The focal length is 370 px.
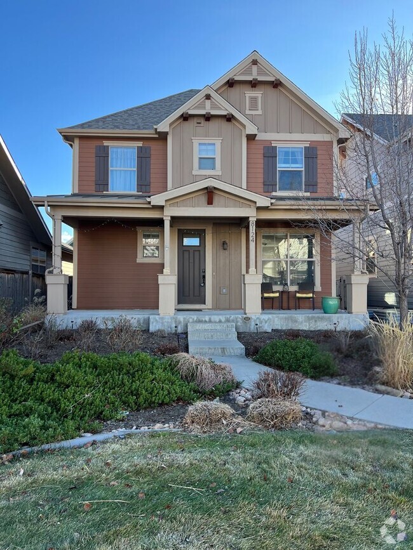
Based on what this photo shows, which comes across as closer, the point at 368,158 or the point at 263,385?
the point at 263,385

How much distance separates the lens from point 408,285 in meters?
6.46

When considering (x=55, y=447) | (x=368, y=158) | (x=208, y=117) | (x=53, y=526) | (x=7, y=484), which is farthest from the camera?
(x=208, y=117)

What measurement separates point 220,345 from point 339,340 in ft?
11.3

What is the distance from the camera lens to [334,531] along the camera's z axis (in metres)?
2.08

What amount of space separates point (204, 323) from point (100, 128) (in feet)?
21.7

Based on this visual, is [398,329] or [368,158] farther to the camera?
[368,158]

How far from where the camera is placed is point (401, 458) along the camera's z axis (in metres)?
3.01

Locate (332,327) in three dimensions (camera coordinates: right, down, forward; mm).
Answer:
(3193, 1319, 9367)

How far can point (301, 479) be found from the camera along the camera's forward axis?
106 inches

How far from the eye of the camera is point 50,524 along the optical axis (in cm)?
216

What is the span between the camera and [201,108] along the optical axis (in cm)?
1088

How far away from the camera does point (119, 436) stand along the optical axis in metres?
3.61

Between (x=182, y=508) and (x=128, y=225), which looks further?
(x=128, y=225)

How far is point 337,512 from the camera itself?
2.27m

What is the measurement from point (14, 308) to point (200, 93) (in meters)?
8.83

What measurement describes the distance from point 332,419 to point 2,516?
3088 millimetres

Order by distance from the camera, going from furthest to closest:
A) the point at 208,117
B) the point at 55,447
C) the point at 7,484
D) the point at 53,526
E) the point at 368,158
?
the point at 208,117
the point at 368,158
the point at 55,447
the point at 7,484
the point at 53,526

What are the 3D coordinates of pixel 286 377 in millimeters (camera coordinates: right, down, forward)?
(956, 1225, 4402)

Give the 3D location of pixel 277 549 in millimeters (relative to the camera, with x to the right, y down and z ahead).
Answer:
(372, 1443, 1940)

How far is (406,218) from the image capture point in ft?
20.2

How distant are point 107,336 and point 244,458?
17.6ft

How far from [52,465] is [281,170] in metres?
10.3
